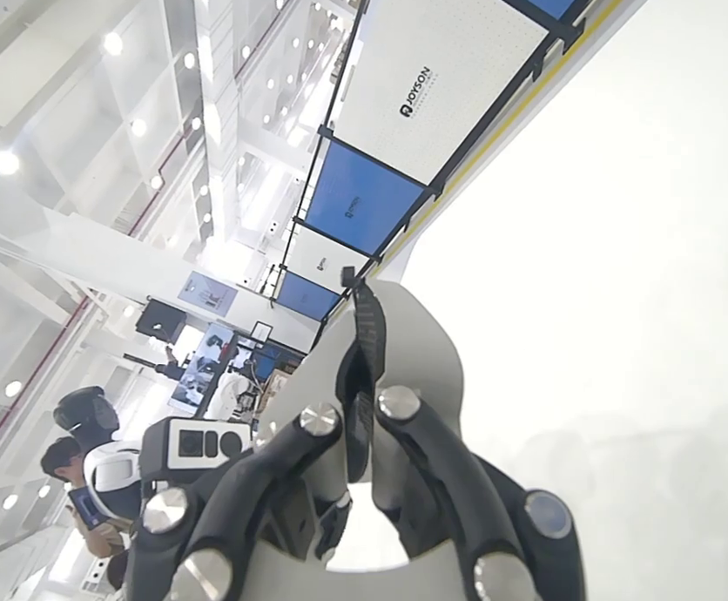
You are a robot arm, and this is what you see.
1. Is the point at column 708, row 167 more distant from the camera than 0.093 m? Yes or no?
yes
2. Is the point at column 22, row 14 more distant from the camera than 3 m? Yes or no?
yes
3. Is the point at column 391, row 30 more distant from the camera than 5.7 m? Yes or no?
no
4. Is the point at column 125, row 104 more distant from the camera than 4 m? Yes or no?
yes
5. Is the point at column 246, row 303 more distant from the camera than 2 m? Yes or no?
yes
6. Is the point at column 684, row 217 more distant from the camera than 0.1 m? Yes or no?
yes
